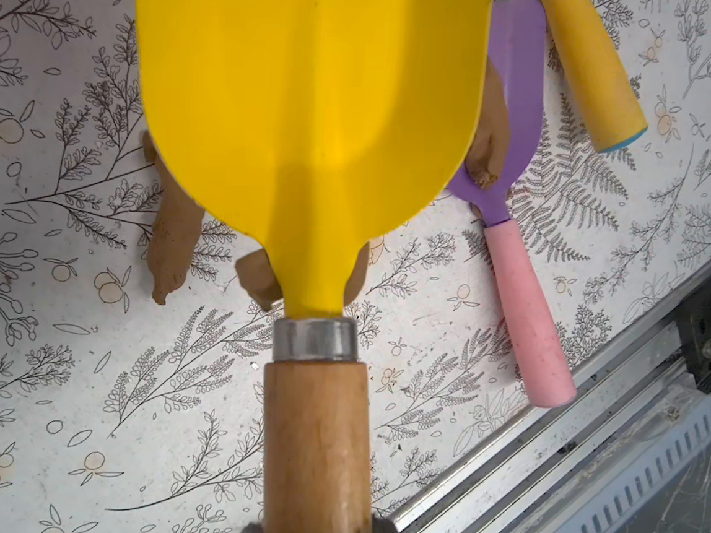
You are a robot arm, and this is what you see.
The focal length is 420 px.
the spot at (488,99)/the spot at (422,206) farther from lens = The spot at (488,99).
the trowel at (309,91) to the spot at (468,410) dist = 22.1 cm.
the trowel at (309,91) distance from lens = 9.2 cm.
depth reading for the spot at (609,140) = 25.4 cm.
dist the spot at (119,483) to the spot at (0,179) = 13.4 cm.
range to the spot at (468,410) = 26.1 cm.
